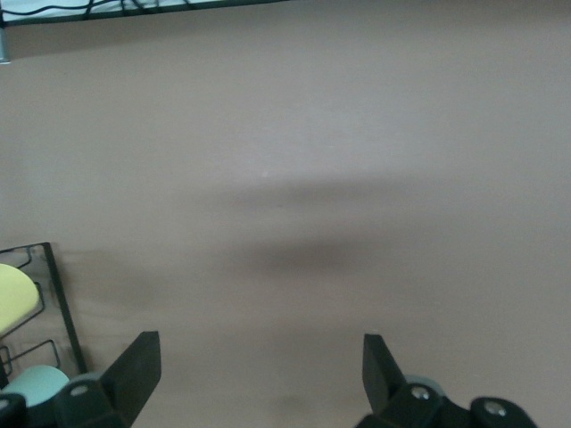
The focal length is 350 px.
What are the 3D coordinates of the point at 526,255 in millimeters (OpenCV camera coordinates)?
(312, 52, 447)

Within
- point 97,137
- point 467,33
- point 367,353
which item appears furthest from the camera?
point 97,137

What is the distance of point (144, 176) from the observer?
1.527 ft

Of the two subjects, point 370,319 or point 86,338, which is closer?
point 370,319

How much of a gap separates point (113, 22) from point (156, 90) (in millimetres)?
100

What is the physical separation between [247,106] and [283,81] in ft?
0.181

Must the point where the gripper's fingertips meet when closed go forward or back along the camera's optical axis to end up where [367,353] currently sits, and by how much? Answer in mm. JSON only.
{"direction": "back", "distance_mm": 25}

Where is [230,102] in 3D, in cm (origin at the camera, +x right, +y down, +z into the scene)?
(-7.4, -14.6, 44.4)

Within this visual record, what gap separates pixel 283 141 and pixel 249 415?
399 mm

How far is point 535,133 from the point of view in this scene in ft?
1.395

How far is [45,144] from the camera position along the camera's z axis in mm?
468

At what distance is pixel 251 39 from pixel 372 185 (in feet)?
0.790

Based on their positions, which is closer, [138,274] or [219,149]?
[219,149]

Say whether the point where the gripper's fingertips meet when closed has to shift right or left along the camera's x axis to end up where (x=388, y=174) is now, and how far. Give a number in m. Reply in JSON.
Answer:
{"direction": "right", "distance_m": 0.141}

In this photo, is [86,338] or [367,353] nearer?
[367,353]

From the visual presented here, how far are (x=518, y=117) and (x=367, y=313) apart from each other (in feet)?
1.035

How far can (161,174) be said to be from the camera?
0.464 meters

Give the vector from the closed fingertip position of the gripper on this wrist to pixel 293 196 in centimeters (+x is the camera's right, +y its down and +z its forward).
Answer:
(1.8, -8.4, 29.2)

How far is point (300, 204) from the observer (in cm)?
45.7

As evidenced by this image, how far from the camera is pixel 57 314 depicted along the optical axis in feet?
1.650

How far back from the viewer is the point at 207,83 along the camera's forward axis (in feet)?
1.453

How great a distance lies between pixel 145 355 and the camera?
5.31 inches

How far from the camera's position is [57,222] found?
48.3 cm

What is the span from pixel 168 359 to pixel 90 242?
0.203 m

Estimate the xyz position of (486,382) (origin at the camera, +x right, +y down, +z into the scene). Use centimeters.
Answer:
(27.6, 23.2, 47.4)

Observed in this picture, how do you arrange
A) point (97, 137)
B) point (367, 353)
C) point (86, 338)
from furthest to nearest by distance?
point (86, 338) → point (97, 137) → point (367, 353)

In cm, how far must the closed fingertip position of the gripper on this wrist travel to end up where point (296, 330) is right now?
33.5
